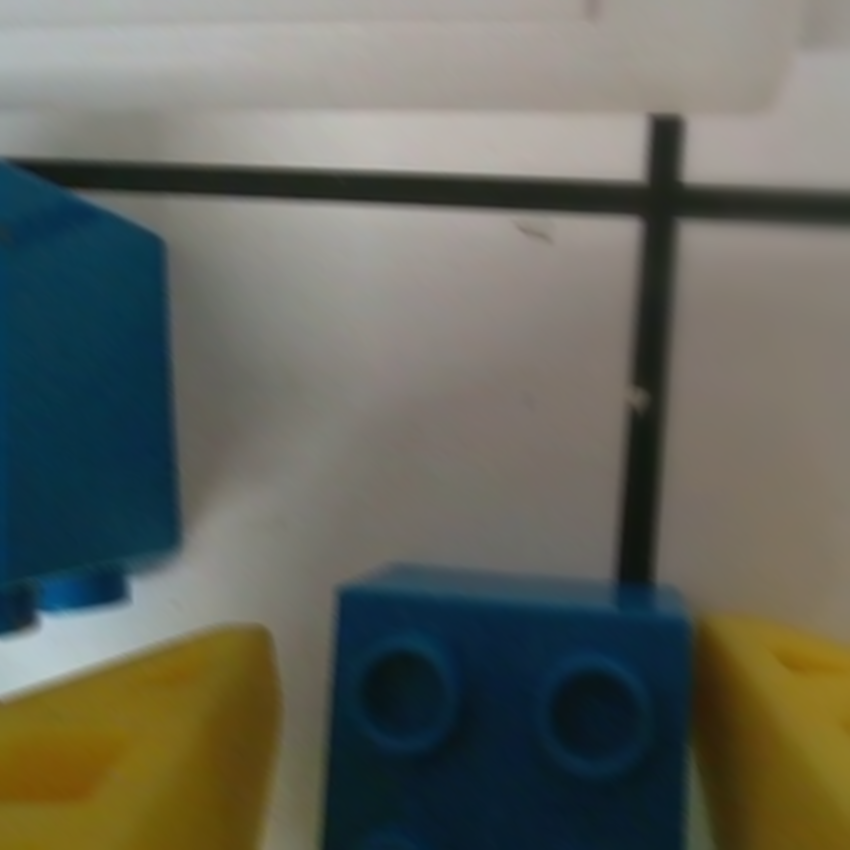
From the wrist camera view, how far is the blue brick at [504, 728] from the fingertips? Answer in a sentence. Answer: It's 13 millimetres.
